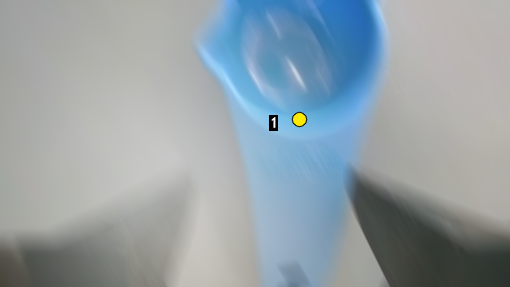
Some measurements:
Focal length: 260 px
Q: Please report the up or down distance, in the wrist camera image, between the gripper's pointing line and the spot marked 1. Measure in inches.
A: up: 1.3 inches
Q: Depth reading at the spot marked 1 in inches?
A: 3.3 inches
